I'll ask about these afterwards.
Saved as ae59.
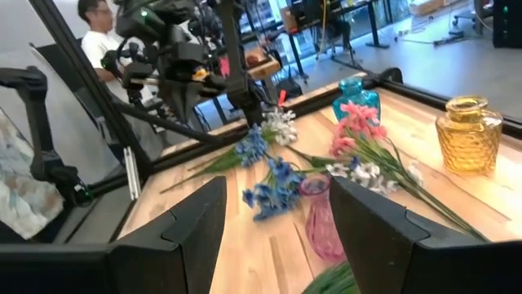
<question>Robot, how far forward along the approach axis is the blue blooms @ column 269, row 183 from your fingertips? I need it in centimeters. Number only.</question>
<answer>33.8</answer>
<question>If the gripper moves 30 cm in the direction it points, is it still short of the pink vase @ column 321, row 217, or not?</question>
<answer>No</answer>
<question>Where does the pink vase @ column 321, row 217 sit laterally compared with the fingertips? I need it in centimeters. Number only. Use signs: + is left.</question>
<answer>-6.1</answer>
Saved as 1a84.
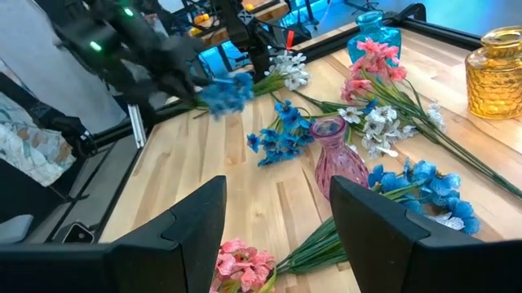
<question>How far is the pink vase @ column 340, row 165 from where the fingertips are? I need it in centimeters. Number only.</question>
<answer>19.4</answer>
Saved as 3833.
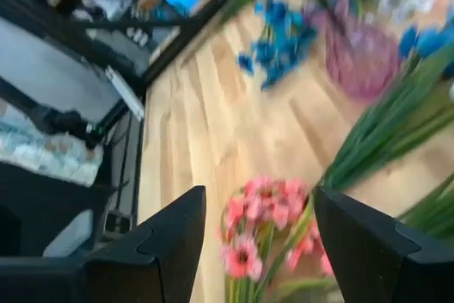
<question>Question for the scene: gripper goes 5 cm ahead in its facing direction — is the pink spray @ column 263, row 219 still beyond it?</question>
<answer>Yes</answer>
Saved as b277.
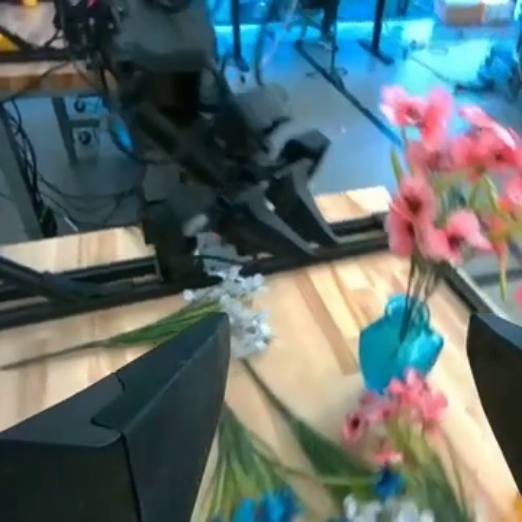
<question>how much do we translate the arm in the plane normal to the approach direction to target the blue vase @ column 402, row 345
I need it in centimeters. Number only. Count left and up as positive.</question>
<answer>-7.6, -19.7</answer>
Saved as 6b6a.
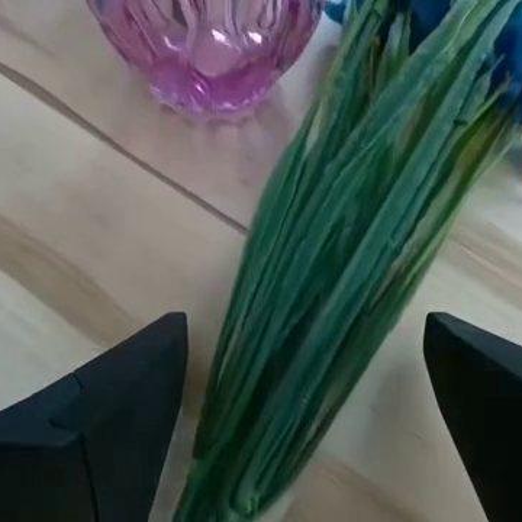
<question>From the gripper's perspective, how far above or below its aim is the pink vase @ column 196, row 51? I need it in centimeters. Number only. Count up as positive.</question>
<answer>+6.2</answer>
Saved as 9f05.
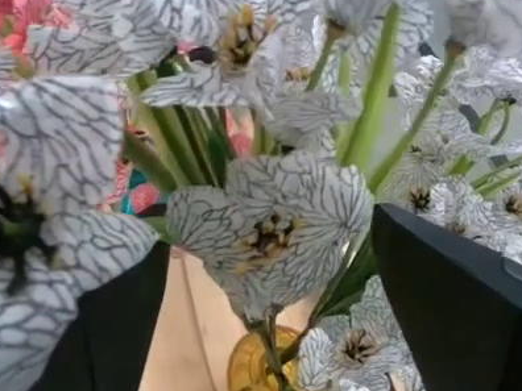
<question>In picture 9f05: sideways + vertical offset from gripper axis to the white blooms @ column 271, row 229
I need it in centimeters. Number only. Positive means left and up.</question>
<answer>+0.3, -0.4</answer>
